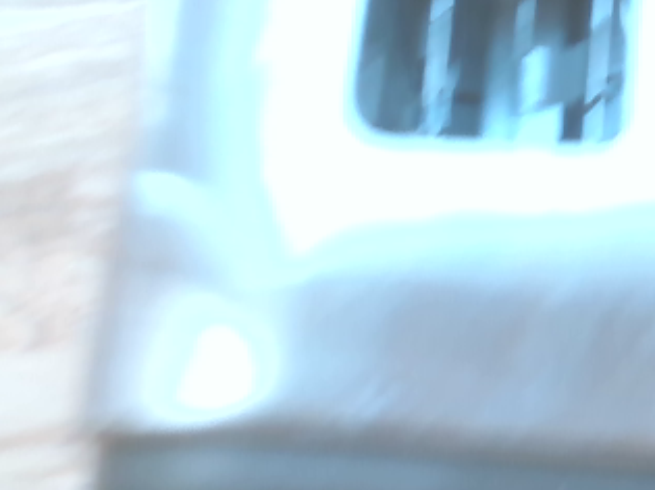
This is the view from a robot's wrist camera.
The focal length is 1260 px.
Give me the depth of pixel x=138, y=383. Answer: The camera is 15.7 centimeters from pixel x=138, y=383.
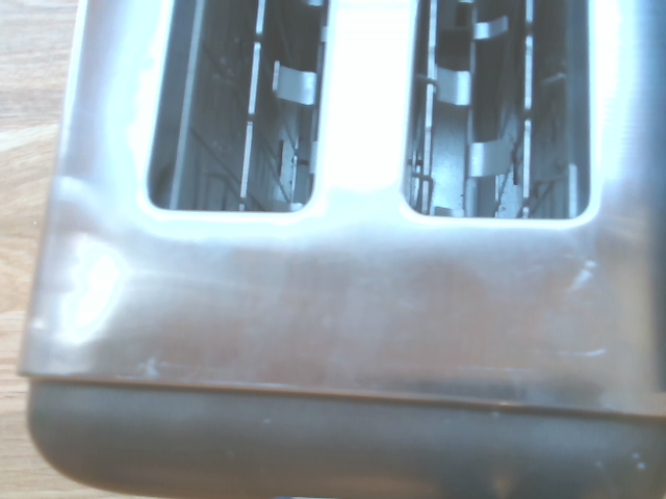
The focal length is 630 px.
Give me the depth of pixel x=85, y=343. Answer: The camera is 12.6 centimeters from pixel x=85, y=343.
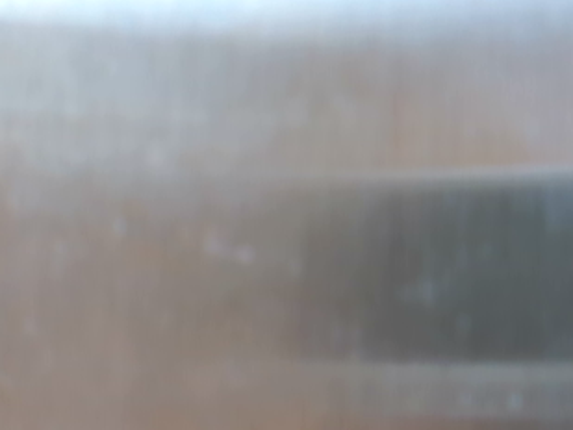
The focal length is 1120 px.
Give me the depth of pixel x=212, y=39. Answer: The camera is 5.5 centimeters from pixel x=212, y=39.
